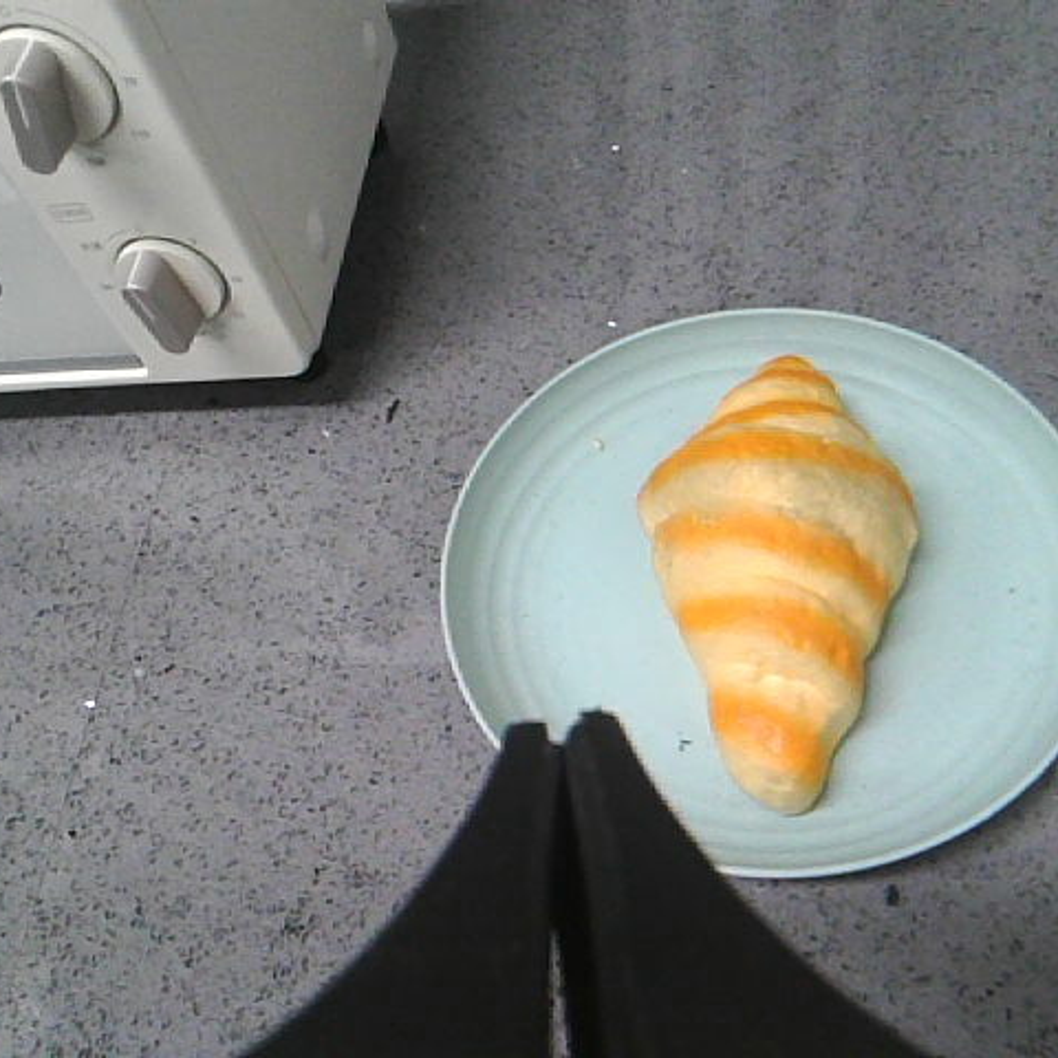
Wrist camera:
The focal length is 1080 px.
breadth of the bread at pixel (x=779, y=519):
3.0 inches
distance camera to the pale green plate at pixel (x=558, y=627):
13.8 inches
